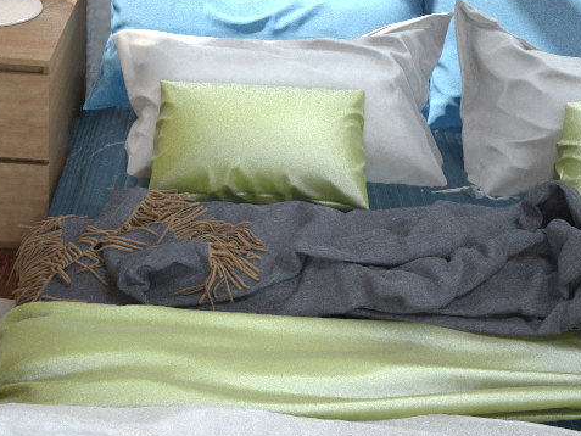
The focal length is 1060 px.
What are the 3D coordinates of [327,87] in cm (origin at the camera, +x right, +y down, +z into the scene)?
(8, -30, 244)

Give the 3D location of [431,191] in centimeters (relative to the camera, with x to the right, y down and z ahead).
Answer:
(32, -6, 243)

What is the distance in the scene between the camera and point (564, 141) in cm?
240

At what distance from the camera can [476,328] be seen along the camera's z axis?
1.85 meters

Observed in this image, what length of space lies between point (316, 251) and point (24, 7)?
115 centimetres

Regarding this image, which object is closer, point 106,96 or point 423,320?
point 423,320

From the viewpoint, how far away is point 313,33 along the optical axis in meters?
2.67

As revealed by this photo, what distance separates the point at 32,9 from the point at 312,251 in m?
1.14

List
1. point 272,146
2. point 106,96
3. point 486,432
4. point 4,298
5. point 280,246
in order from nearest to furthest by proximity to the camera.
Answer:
point 486,432
point 280,246
point 272,146
point 4,298
point 106,96

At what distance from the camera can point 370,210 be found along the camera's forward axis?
7.64 feet

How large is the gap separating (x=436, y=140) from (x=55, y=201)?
94 centimetres

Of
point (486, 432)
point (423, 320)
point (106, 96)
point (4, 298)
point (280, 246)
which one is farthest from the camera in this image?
point (106, 96)

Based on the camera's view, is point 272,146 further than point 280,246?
Yes

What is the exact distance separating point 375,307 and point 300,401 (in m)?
0.30

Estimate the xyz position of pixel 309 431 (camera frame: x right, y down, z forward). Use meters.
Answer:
(0.03, 0.30, 1.61)

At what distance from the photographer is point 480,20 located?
2.54m

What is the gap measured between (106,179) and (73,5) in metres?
0.59

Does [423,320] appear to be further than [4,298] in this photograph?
No

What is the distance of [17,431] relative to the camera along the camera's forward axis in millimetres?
1515

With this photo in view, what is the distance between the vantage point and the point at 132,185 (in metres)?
2.33

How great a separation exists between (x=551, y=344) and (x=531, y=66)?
2.80ft

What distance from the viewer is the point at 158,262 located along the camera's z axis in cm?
191

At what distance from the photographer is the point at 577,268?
1.84m
